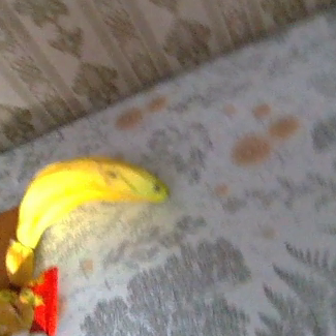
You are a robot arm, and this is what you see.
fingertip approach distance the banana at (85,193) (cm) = 27.1
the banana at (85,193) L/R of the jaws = left
